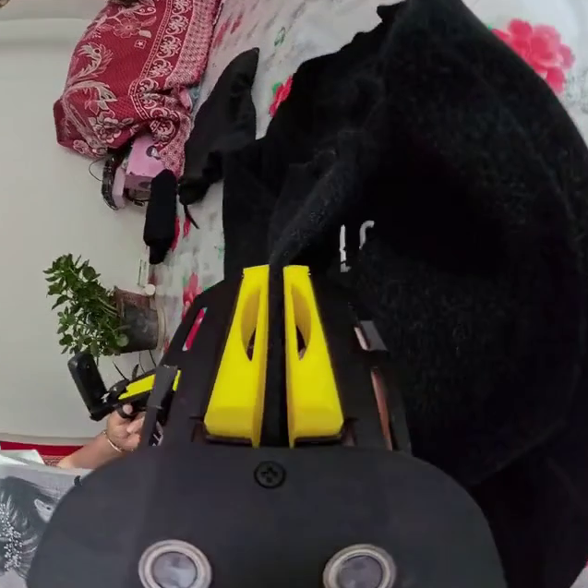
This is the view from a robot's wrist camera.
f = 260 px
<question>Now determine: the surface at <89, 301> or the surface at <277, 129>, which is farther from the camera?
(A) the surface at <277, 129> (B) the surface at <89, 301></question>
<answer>(B)</answer>
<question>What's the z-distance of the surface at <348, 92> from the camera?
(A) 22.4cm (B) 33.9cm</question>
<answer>(A)</answer>
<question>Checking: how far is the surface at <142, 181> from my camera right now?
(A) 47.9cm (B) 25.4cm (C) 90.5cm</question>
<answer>(C)</answer>
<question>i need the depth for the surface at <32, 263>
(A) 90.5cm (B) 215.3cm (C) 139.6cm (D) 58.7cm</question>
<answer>(A)</answer>
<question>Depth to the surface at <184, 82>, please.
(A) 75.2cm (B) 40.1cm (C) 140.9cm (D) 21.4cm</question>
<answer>(A)</answer>
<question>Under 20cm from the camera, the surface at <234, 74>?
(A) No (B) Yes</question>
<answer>(A)</answer>
